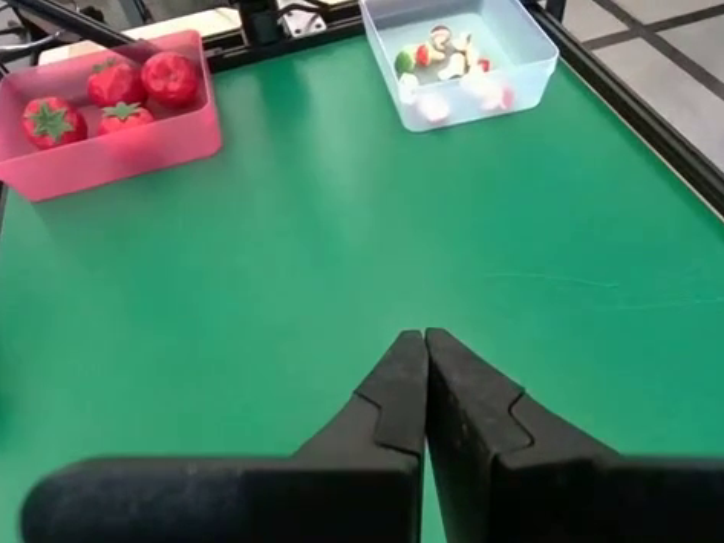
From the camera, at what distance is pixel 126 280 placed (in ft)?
1.69

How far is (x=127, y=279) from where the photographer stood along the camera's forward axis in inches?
20.30

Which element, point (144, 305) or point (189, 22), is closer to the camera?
point (144, 305)

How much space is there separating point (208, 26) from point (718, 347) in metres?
0.80

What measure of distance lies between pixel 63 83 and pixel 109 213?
0.22 metres

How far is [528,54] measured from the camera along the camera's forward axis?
608mm

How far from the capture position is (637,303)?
43.4 centimetres

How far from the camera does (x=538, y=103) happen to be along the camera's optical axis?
1.989 ft

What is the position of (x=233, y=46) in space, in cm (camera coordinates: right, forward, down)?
(-19.2, 75.0, -33.7)

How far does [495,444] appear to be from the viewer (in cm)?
6.1

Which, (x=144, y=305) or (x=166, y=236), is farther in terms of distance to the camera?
(x=166, y=236)

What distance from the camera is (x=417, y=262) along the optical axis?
0.49 meters

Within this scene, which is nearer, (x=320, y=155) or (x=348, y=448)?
(x=348, y=448)

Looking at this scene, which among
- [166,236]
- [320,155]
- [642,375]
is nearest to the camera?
[642,375]

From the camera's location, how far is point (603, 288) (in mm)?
447

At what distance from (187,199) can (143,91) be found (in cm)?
19.0

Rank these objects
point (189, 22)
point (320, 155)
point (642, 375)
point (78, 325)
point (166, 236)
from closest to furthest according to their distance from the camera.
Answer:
point (642, 375) < point (78, 325) < point (166, 236) < point (320, 155) < point (189, 22)

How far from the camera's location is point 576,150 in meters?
0.55

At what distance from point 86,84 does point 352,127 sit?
1.173 ft

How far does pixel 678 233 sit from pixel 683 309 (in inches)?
3.47

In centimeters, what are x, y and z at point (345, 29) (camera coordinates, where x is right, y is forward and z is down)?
(-2.5, 73.7, -35.7)

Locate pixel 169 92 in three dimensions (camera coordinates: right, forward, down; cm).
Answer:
(-24.3, 63.3, -22.6)

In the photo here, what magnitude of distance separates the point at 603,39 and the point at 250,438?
2.54 metres
